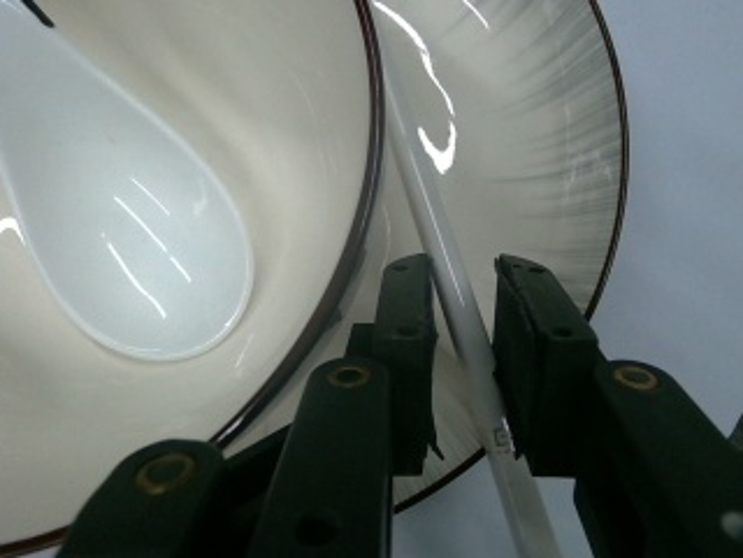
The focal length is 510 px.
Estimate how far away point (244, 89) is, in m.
0.121
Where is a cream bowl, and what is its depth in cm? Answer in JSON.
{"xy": [275, 138], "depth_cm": 12.2}
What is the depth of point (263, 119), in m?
0.122
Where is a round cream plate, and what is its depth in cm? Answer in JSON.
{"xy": [532, 129], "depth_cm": 13.4}
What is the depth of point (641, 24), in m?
0.152
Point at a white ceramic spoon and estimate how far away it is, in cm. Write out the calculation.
Position in the image: (112, 233)
Edges: (12, 206), (163, 123)
Span in the image = √((163 − 12)² + (206 − 123)²) = 172 px
Physical span ≈ 3.5 cm
Distance from the camera = focal length × physical span / span in the image = 510 × 3.5 / 172 = 10.4 cm
